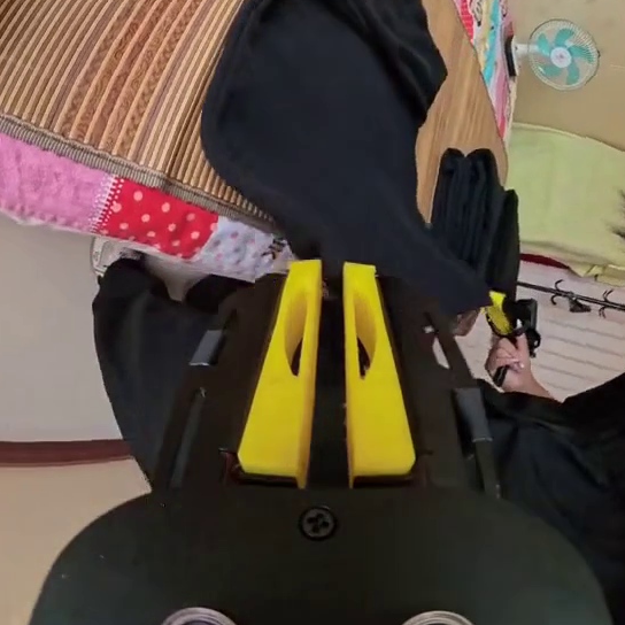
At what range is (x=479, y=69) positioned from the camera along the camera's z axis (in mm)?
809

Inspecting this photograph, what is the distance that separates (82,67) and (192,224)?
0.176m

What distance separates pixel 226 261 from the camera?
35.7cm

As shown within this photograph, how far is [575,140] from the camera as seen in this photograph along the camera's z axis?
1.678m

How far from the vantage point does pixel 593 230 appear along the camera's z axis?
5.561 feet

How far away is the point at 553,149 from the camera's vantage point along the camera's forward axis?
5.807 feet

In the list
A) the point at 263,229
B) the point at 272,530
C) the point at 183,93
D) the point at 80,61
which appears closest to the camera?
the point at 272,530

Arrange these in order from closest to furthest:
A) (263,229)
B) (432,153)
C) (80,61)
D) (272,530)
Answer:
(272,530), (80,61), (263,229), (432,153)

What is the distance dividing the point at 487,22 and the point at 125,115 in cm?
141.4

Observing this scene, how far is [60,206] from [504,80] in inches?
68.70

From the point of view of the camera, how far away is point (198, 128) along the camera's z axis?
0.258m

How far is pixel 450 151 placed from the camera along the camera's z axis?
0.714m

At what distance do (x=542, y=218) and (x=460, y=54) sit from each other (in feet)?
5.612

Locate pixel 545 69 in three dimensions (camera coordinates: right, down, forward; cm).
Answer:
(115.0, -116.4, 103.5)

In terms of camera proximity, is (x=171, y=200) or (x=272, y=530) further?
(x=171, y=200)

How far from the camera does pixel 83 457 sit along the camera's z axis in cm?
81.7

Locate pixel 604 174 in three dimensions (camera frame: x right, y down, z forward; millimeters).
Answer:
(2135, -938, 1608)

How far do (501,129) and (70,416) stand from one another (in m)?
1.991

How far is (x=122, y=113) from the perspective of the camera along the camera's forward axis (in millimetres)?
209

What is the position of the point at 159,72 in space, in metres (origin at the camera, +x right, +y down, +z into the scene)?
(-0.139, -0.203, 0.215)

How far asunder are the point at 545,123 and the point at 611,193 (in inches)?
28.73

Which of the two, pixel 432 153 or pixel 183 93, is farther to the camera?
pixel 432 153

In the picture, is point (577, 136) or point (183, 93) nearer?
point (183, 93)
